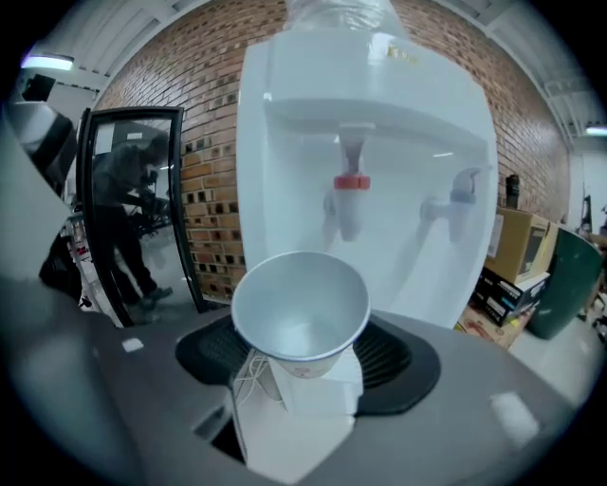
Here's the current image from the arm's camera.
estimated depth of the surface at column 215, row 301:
71.2cm.
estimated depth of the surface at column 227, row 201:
54.4cm.
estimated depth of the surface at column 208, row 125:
44.9cm.
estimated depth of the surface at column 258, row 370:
42.3cm.
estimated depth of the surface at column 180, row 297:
49.9cm.
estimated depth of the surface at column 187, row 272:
47.4cm.
